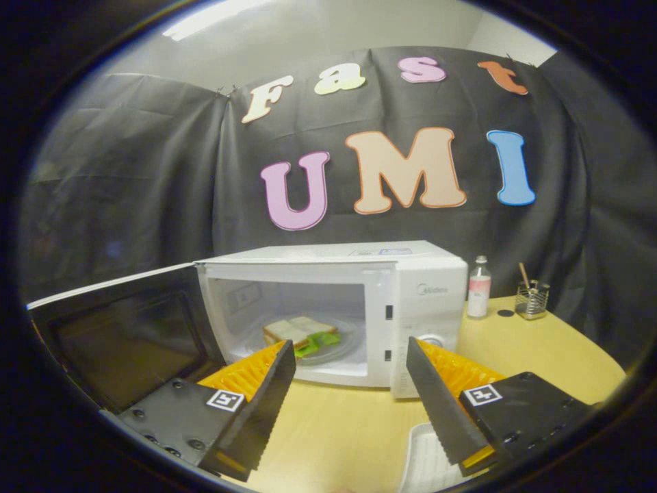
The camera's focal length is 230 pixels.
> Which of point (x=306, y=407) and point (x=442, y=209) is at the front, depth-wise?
It looks like point (x=306, y=407) is nearer.
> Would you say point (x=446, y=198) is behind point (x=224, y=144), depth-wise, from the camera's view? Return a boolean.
false
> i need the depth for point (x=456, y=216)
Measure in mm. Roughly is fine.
Close to 585mm.
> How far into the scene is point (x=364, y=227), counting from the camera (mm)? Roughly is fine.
Its depth is about 686mm.
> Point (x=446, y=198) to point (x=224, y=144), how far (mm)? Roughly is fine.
Around 1018mm.
